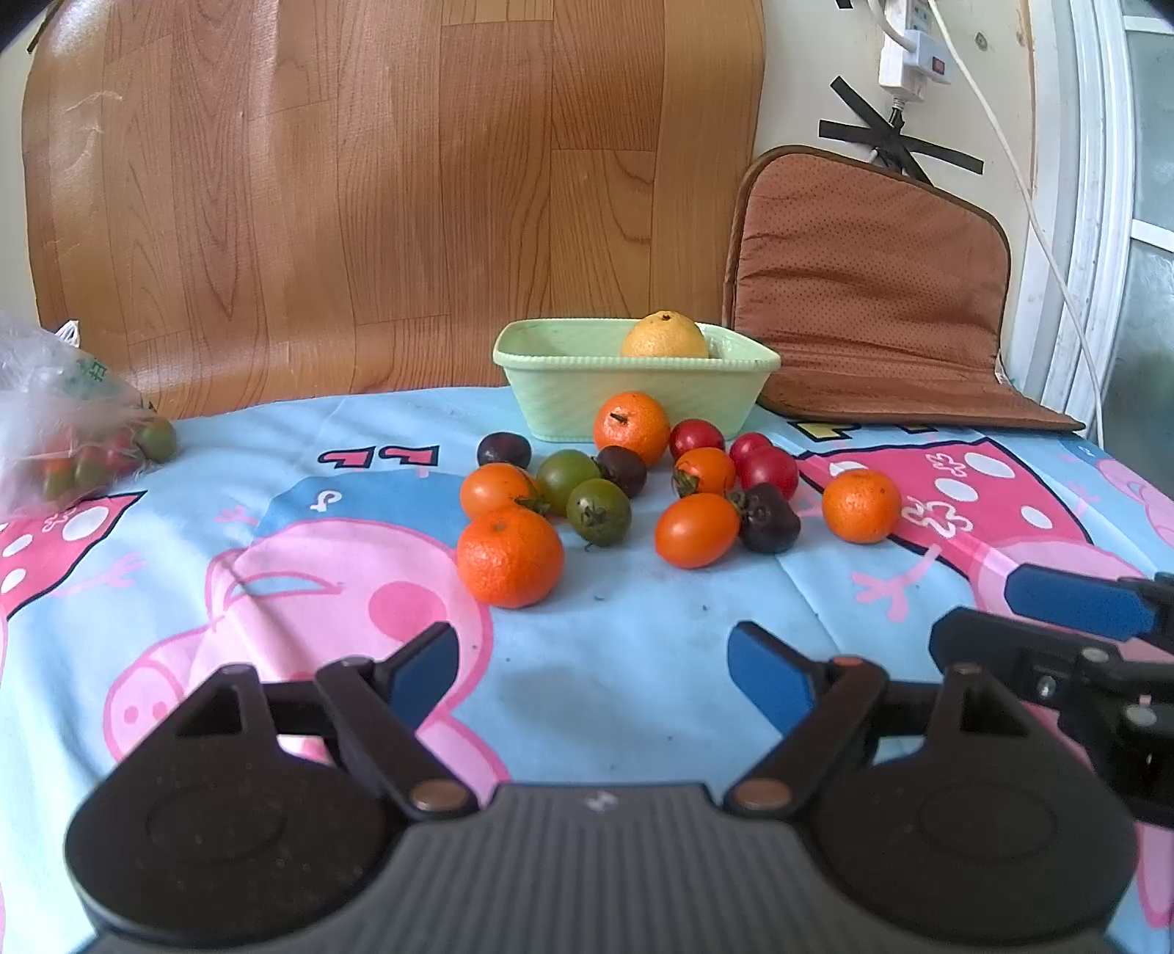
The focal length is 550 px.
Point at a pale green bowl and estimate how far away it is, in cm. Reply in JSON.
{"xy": [564, 365], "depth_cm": 28.0}
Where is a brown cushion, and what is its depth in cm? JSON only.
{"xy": [874, 279], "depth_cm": 45.4}
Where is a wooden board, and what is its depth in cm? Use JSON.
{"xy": [275, 200], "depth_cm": 35.1}
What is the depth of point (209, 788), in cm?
4.9
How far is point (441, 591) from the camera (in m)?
0.201
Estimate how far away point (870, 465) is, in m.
0.301
